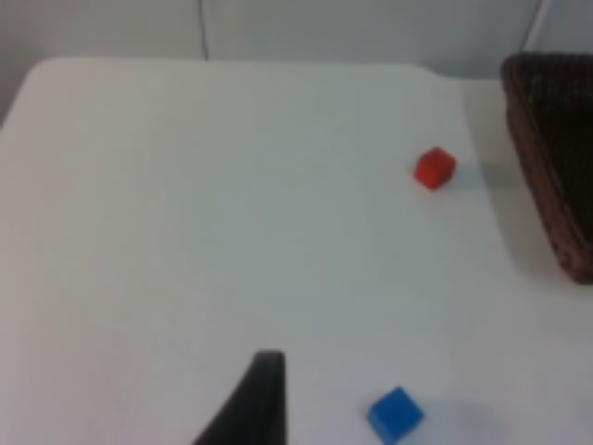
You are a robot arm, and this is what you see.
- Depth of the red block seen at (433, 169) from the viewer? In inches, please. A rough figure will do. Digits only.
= 23
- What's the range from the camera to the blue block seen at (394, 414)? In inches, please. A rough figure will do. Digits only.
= 17
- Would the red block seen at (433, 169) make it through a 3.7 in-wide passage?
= Yes.
